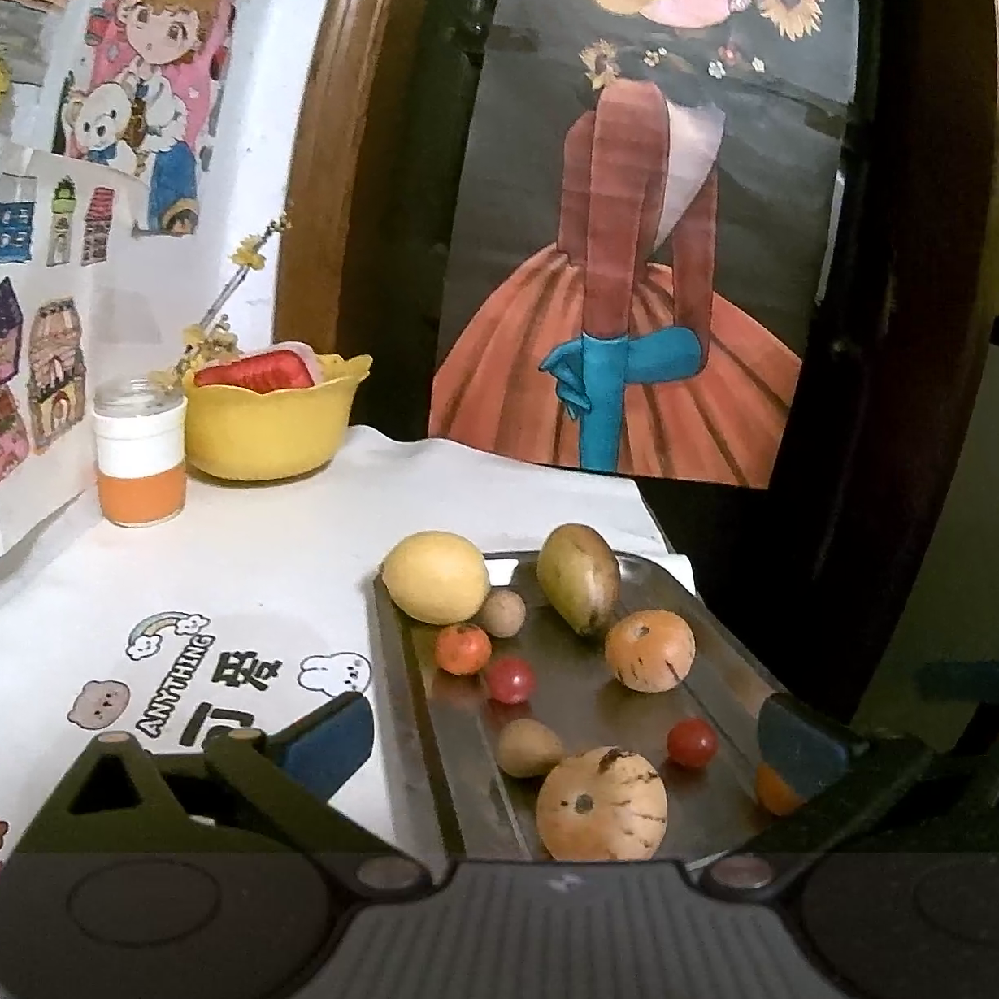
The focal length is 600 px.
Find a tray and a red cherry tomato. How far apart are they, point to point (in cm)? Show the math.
Tray: at (480, 807), depth ≈ 23.5 cm
Red cherry tomato: at (692, 741), depth ≈ 26.4 cm
Difference in the image plane ≈ 9.6 cm
Depth difference = 26.4 - 23.5 = 2.9 cm
Straight-line distance = √(difference in the image plane² + depth difference²) = √(9.6² + 2.9²) = 10.0 cm
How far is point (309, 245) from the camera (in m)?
0.564
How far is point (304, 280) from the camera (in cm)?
58.1
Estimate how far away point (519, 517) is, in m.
0.531
